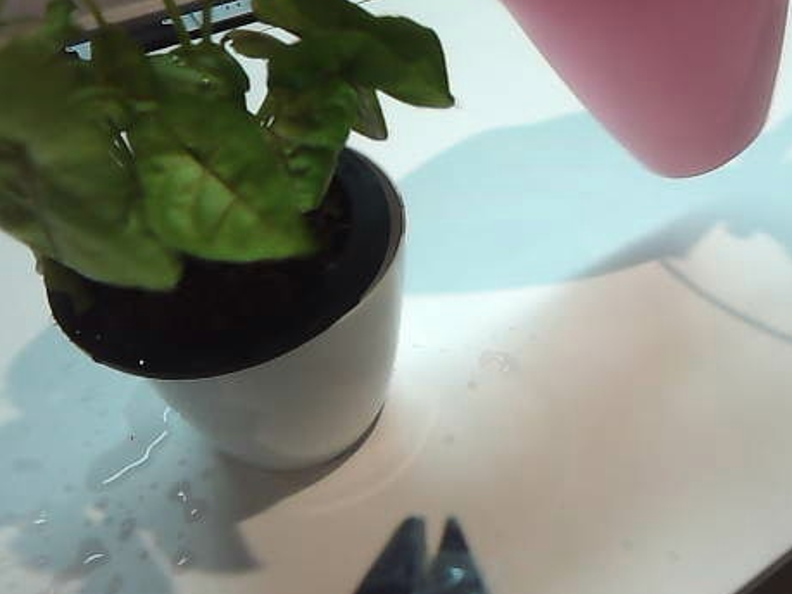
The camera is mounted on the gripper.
- Which way is the plant from the fingertips, left or right, and how far?
- 9.7cm to the left.
- Euclidean distance, fingertips → the pot at pixel (271,354)?
- 20.1cm.
- Forward gap along the gripper's axis between gripper tips and the plant?
- 14.9cm.
